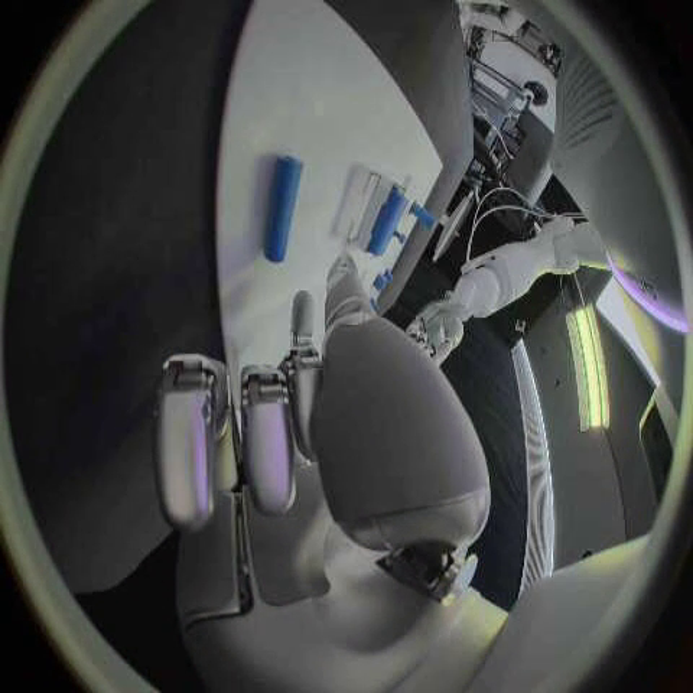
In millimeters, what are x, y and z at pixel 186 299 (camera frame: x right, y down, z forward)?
(-88, -21, 89)

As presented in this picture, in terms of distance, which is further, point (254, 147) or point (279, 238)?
point (279, 238)

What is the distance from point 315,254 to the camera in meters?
0.16

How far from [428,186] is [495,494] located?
1680mm

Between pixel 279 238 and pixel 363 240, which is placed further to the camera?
pixel 363 240

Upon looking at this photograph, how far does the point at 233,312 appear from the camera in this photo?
123 millimetres

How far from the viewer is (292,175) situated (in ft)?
0.26

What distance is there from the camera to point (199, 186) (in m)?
0.06

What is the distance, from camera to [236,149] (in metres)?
0.06

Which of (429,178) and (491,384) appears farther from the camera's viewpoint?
(491,384)

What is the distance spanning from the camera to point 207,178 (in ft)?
0.20

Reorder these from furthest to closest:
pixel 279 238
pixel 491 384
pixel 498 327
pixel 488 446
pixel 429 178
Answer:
1. pixel 498 327
2. pixel 491 384
3. pixel 488 446
4. pixel 429 178
5. pixel 279 238

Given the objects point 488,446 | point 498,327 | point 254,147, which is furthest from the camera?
point 498,327

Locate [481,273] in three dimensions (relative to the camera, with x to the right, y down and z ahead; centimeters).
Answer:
(31.5, -13.1, 36.0)

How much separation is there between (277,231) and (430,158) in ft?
0.90

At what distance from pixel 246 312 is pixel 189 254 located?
61 mm

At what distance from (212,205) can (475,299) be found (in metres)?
0.46

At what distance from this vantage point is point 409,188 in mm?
225

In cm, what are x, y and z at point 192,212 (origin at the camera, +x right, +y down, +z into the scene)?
(-6.9, -5.0, 6.6)

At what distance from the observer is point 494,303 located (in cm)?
35.9

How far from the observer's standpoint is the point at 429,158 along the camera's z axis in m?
0.22

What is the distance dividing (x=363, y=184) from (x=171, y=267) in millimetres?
143
